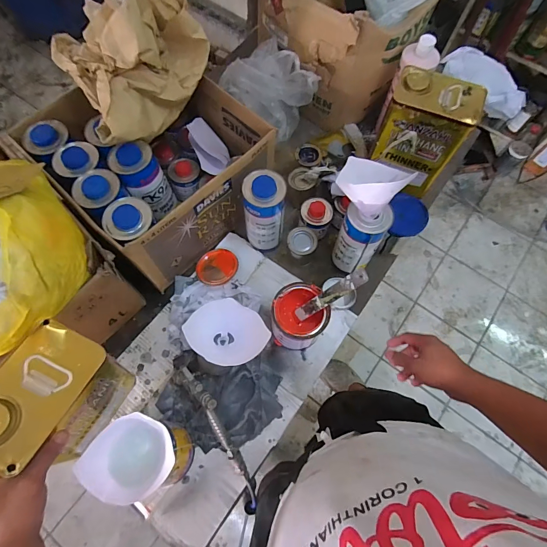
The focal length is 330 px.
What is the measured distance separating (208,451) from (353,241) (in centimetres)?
47.9

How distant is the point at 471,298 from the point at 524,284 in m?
0.269

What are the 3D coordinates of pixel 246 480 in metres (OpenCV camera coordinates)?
(-0.048, 0.373, 0.600)

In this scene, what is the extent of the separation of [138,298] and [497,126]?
187.1 cm

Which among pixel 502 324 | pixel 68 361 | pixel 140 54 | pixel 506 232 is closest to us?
pixel 68 361

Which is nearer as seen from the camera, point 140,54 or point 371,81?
point 140,54

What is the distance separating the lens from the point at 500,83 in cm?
69.3

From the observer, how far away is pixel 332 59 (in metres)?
0.725

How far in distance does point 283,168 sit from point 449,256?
105.1 cm

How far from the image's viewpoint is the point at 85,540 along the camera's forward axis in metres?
1.118

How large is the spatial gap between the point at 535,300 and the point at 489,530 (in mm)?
1659

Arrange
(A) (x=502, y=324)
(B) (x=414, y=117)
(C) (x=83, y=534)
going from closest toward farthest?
(B) (x=414, y=117), (C) (x=83, y=534), (A) (x=502, y=324)

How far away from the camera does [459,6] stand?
1.431 metres

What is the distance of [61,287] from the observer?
1.561ft

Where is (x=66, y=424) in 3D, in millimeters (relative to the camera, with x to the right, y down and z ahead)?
(-266, 194, 428)

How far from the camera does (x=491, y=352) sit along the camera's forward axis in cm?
138.4

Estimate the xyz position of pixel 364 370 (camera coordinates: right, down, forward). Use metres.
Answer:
(0.370, 0.397, 1.359)

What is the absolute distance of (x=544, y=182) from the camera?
5.935 feet

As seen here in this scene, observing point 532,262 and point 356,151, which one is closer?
point 356,151

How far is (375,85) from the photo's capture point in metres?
0.805

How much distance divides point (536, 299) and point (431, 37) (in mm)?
1336

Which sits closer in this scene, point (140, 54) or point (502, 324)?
point (140, 54)

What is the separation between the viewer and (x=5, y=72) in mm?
1855
